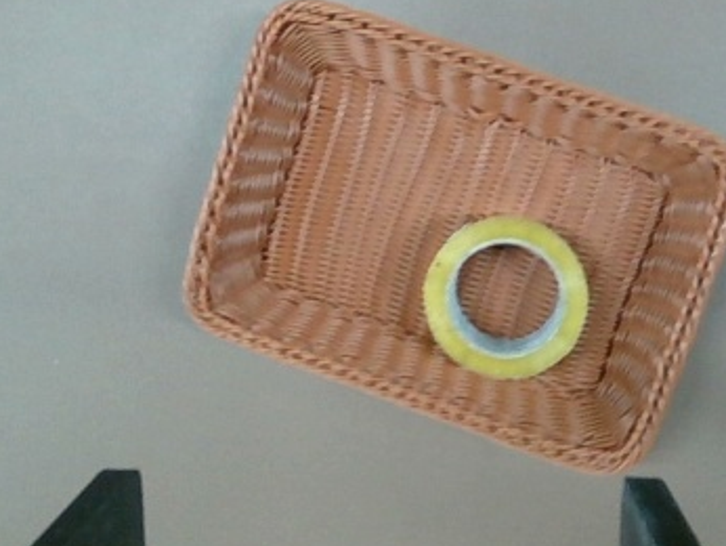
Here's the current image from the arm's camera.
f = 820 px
Query: Can you tell how far the point at [632, 124] is from the camera?
Result: 0.531 metres
Query: Judging from the image, how far is the point at [718, 397] from the point at [632, 124]?
Result: 0.224 metres
Query: What's nearer the camera in this picture, the point at [708, 179] or the point at [217, 351]?
Result: the point at [708, 179]
